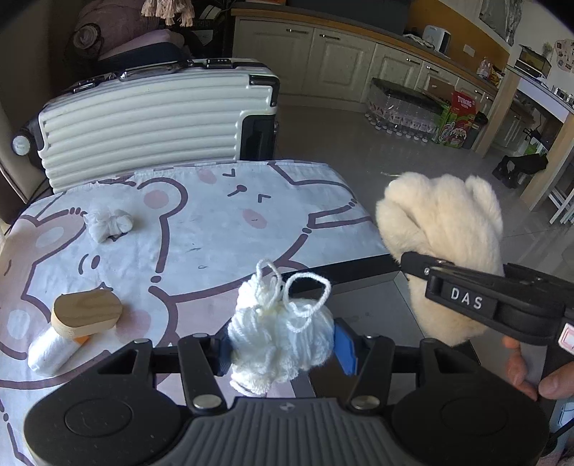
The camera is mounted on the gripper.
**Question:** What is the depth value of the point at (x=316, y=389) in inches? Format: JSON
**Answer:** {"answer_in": 10.3}

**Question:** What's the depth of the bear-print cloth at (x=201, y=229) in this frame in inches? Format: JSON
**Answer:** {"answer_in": 15.0}

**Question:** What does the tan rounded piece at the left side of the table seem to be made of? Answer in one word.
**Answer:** Wood

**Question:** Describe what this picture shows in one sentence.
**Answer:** A black gripper reaches over a table covered with a printed cloth, with fluffy pale items, a tan rounded piece and a ribbed white case around it, and a kitchen-like room behind.

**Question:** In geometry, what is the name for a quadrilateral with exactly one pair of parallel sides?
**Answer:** It is called a trapezoid, or a trapezium in British English.

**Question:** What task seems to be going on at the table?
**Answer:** Soft, fluffy items seem to be getting picked up and moved with grippers.

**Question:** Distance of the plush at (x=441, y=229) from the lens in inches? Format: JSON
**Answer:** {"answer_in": 6.5}

